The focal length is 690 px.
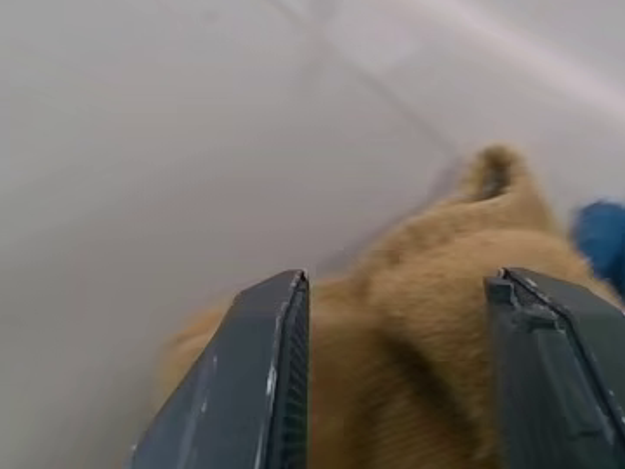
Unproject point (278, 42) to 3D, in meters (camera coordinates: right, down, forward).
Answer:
(-0.010, -0.055, 0.196)

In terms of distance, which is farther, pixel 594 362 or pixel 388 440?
pixel 388 440

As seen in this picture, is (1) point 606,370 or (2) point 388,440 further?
(2) point 388,440

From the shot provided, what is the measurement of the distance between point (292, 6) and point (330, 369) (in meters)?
0.14

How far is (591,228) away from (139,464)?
0.505ft

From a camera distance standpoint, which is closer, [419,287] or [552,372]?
[552,372]

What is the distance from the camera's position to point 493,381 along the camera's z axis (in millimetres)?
93

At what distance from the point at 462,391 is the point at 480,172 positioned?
6.8 cm

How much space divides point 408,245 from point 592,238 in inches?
3.45

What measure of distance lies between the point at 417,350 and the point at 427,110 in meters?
0.12

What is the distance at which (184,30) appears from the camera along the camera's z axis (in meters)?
0.18

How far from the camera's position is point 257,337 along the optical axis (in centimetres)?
7.5

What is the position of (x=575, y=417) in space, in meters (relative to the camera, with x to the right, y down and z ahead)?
(0.025, 0.017, 0.063)

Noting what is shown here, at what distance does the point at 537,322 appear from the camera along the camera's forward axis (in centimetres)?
7.5

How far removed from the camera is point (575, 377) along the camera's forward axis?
0.220ft

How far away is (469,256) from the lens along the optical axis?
108 mm

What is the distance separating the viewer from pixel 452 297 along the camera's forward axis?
101 mm

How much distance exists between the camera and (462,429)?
3.91 inches

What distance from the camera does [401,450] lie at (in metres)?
0.10

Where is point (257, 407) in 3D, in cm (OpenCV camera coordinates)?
(-0.5, 1.7, 6.6)
